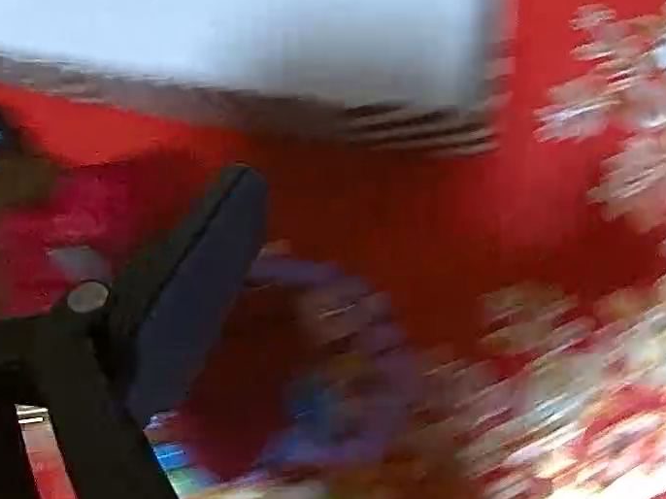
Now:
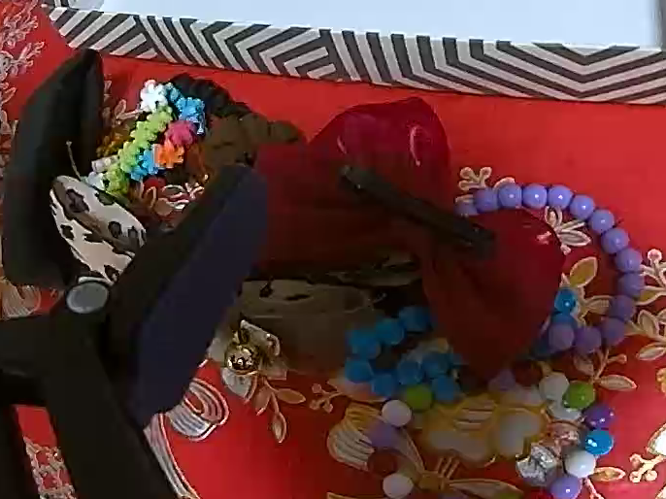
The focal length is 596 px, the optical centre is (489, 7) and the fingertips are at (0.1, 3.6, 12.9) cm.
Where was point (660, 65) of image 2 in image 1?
[438, 125]
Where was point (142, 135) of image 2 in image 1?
out of view
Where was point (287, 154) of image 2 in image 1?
[37, 226]
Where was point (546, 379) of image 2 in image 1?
[303, 482]
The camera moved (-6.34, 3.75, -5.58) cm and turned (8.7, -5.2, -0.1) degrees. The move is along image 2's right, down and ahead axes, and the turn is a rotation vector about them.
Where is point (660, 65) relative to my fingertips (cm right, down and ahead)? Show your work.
Match in image 1: (438, 125)
Lens distortion: small
Without the rotation = (438, 125) rotated by (-8.7, 5.2, 0.1) degrees = (491, 222)
Shift in x = 491 - 660 = -169 px
Pixels from centre = 491 - 489 = 2 px
Depth = (focal length · move right - pixels from centre · move ahead) / shift = (596 · (-6.34) - 2 · (-5.58)) / (-169) = (-3778.64 - (-11.16)) / (-169) = -3767.48 / (-169) = 22.3 cm
Right of the camera ≈ 6.6 cm
Down from the camera ≈ 2.2 cm
From the fingertips = (right, down, depth) - fingertips = (6.6, 2.2, 22.3) - (0.1, 3.6, 12.9) = (6.5, -1.4, 9.4) cm
Between the fingers? no
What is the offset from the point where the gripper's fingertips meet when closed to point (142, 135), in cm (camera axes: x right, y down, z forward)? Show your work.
Match in image 1: out of view, so can't triangulate
Depth ≈ 22.1 cm
Right of the camera ≈ -14.9 cm
Down from the camera ≈ 5.5 cm
From the fingertips = (right, down, depth) - fingertips = (-14.9, 5.5, 22.1) - (0.1, 3.6, 12.9) = (-15.0, 1.9, 9.2) cm
Between the fingers? no
